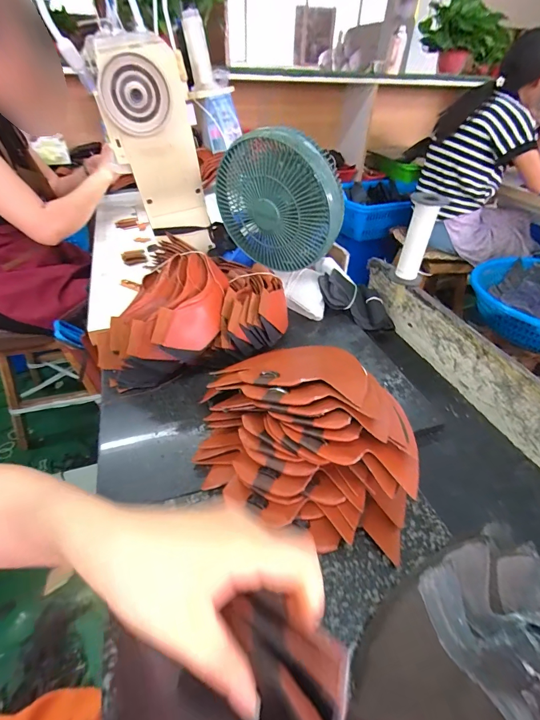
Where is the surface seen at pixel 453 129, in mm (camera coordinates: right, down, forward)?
(770, -969, 1476)

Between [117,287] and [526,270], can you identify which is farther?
[526,270]

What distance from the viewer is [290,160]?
1.754 ft

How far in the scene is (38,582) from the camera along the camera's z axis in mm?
1013

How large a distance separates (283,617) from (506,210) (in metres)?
2.08

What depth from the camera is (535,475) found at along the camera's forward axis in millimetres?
458

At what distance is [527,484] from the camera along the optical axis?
0.45m

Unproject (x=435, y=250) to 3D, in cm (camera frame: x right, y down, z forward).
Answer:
(73.8, -48.7, 156.7)

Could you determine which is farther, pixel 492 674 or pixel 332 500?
pixel 332 500

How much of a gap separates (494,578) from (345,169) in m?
2.20

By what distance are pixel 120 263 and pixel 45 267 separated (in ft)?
1.03

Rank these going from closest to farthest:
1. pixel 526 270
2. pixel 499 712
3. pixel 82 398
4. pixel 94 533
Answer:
pixel 94 533, pixel 499 712, pixel 82 398, pixel 526 270

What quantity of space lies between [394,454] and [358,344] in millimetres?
309

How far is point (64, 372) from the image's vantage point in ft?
4.75

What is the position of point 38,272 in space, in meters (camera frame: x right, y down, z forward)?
(-0.669, -0.252, 1.017)

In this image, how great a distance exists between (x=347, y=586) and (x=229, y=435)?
203 mm

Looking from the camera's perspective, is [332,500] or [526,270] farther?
[526,270]

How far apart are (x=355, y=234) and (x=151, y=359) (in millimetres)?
1619

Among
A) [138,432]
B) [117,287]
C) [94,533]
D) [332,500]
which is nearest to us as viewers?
[94,533]

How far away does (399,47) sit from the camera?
199.6cm

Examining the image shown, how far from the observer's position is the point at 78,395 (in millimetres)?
1296

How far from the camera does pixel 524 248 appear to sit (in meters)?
1.65

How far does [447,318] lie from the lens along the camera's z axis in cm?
56.9
